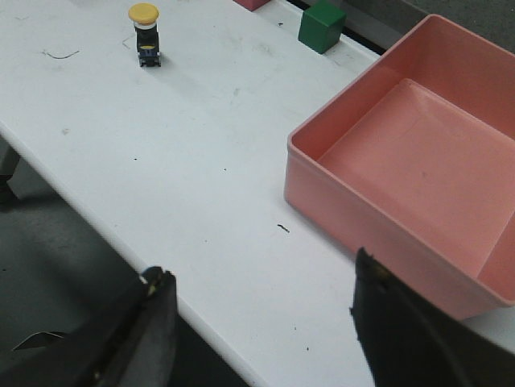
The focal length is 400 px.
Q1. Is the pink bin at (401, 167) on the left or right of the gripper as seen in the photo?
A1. right

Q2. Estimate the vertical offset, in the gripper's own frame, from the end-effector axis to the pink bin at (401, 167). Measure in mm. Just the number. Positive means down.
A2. 85

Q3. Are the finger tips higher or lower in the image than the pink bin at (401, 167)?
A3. lower

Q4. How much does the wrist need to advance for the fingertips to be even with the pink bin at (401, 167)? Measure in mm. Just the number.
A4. 378

